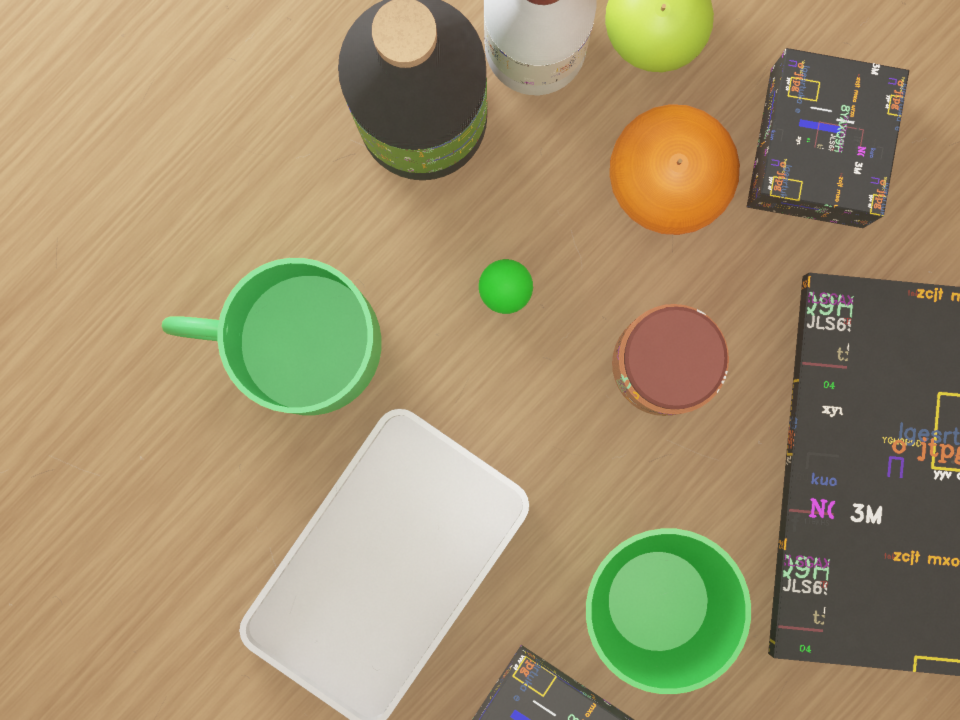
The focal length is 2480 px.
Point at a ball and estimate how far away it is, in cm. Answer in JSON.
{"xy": [505, 286], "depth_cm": 142.2}
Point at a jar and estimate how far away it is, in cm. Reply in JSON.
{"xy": [670, 360], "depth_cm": 134.8}
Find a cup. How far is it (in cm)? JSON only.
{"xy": [668, 611], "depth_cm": 144.2}
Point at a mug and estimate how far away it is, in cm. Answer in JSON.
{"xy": [293, 337], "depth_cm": 144.9}
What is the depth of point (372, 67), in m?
1.228
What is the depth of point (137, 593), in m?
1.449
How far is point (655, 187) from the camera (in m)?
1.390
